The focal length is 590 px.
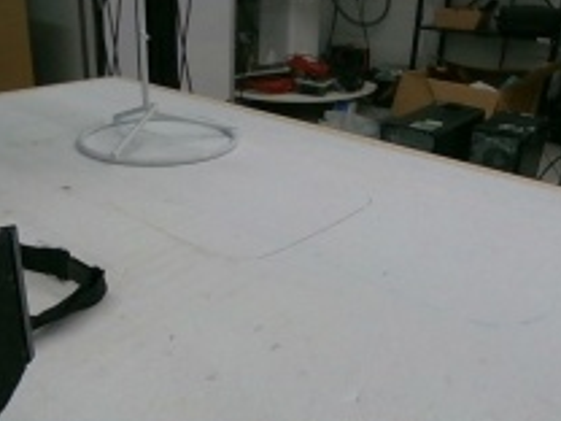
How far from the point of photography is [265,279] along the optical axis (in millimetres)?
299

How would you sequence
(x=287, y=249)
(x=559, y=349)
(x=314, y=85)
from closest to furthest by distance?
(x=559, y=349), (x=287, y=249), (x=314, y=85)

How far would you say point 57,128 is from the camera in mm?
538

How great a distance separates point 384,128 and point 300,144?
1327 mm

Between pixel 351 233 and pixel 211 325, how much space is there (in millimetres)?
124

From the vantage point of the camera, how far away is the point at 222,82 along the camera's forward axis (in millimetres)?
2501

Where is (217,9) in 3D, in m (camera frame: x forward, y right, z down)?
(2.282, -0.250, -0.780)

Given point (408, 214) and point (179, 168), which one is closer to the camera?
point (408, 214)

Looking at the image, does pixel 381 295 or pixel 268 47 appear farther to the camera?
pixel 268 47

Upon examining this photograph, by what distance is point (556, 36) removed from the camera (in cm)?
281.4

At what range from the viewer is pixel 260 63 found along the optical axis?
11.673 feet

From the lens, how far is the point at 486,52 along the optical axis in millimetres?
3249

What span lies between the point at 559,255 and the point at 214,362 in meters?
0.215

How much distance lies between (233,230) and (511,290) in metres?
0.155

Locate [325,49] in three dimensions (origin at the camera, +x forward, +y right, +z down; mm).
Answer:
(3696, 270, -997)

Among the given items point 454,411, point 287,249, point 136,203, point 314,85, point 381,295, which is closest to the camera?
point 454,411

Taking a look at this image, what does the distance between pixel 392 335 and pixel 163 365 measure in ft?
0.327

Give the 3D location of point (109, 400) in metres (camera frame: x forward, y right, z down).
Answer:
(0.212, -0.064, 0.071)

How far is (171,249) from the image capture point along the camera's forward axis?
12.71 inches

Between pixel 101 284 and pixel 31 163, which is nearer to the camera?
pixel 101 284

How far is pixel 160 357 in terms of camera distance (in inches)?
9.32

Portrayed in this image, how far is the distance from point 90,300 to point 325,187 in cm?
20.8

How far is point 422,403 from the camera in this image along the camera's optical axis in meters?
0.221
